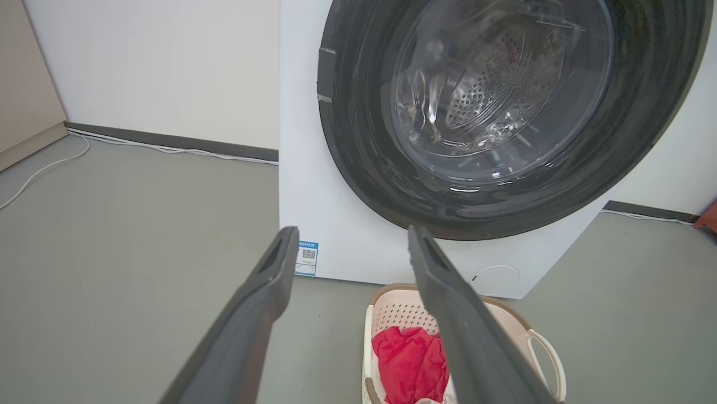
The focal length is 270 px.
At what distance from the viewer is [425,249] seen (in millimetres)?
91

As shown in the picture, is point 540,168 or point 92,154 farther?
point 92,154

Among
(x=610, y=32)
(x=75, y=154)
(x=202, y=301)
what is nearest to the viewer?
(x=610, y=32)

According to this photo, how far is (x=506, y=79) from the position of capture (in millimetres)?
443

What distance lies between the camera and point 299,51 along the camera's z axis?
383mm

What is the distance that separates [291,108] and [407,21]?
8.09 inches

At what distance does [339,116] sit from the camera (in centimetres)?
40.9

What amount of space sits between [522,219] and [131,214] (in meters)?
0.960

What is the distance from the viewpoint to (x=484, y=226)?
51.1 centimetres

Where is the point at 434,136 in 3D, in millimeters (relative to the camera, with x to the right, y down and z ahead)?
(135, -136, 481)

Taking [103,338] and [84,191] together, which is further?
[84,191]

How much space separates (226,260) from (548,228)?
737mm

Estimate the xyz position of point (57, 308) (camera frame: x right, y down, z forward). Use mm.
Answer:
(-603, 190, 519)

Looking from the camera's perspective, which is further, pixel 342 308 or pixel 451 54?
pixel 342 308

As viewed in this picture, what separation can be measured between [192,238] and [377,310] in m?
0.526

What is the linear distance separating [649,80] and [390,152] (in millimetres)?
389

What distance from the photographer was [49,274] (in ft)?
1.871

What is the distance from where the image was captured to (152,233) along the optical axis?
0.708 meters

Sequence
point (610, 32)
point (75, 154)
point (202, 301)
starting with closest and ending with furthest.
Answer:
point (610, 32)
point (202, 301)
point (75, 154)

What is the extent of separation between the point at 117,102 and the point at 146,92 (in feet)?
0.428

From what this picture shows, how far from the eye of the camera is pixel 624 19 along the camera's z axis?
34.9 centimetres

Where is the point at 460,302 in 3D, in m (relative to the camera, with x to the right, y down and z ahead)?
(0.027, 0.023, 0.071)

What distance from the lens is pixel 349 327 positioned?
59.2 centimetres
